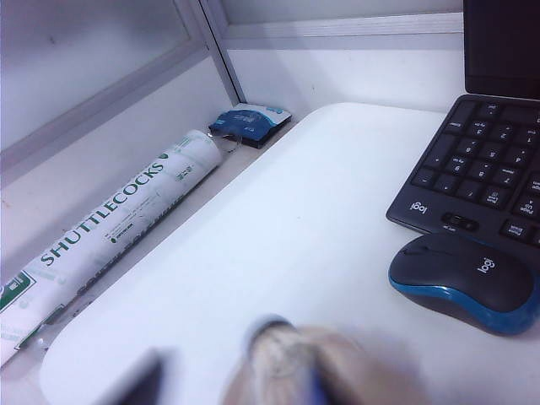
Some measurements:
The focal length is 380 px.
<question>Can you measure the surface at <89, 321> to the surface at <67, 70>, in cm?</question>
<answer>Roughly 35.3 centimeters.</answer>
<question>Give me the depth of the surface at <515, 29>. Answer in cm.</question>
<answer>That's 26.5 centimeters.</answer>
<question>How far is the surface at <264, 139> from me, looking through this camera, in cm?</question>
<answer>63.8 centimeters, roughly.</answer>
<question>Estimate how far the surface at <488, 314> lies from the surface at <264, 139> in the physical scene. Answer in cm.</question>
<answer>Roughly 46.1 centimeters.</answer>
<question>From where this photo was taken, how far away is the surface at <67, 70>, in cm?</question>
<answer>The depth is 53.4 centimeters.</answer>
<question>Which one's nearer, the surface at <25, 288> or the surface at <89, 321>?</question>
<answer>Going with the surface at <89, 321>.</answer>
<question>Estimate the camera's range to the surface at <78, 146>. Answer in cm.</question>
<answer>That's 55.9 centimeters.</answer>
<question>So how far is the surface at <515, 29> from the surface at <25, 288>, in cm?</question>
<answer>Just about 53.6 centimeters.</answer>
